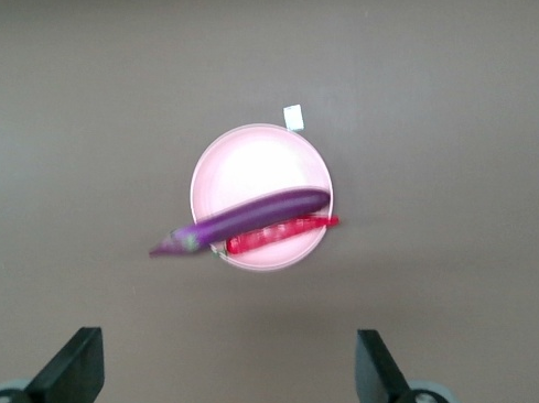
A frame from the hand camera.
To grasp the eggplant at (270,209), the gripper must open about 4 cm.
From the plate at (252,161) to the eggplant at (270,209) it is 8 cm.
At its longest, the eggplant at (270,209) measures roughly 25 cm.
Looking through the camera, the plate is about 61 cm away.
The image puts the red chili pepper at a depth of 59 cm.
